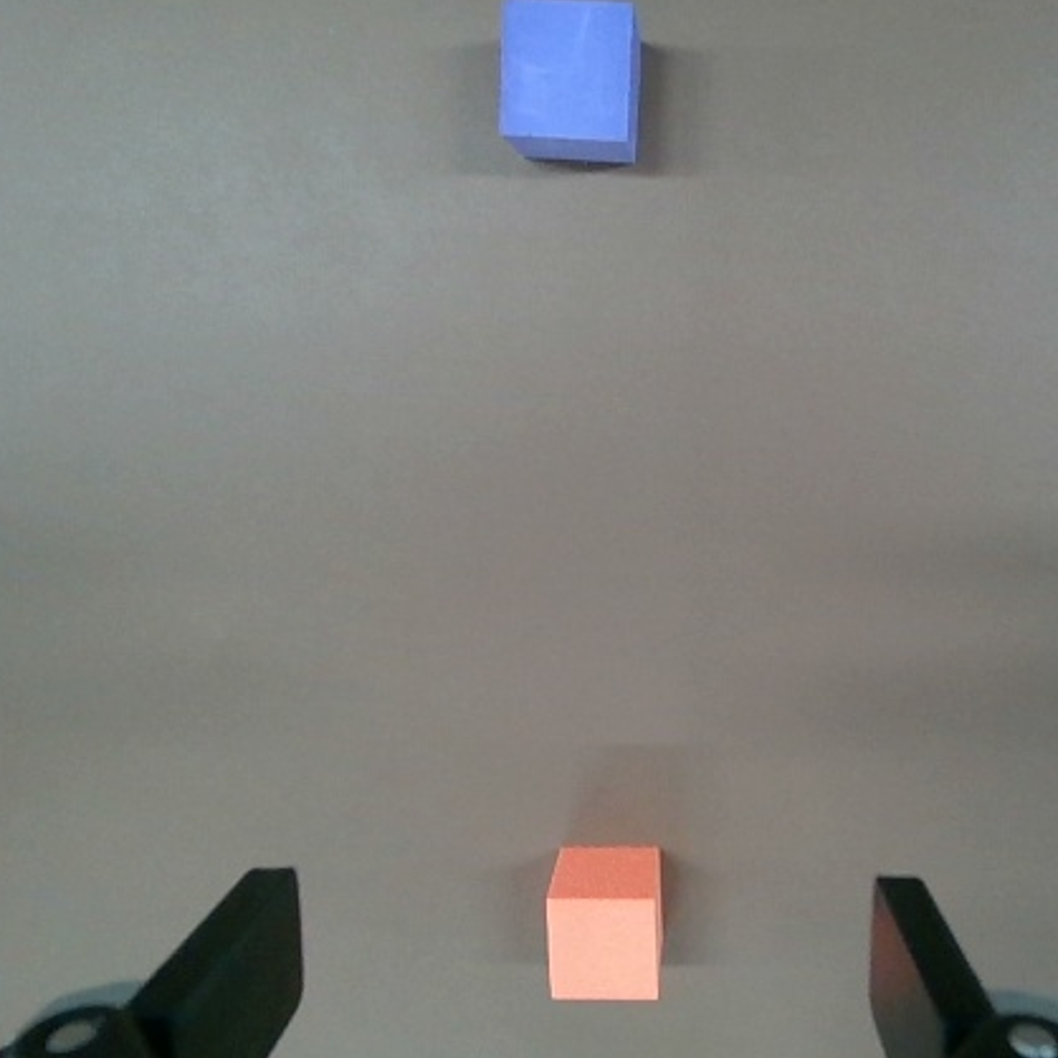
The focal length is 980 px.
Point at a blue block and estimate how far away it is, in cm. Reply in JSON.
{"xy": [570, 51], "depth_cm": 44.4}
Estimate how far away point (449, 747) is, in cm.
58.0
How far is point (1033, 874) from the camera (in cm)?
58.7
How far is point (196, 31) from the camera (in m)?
0.497
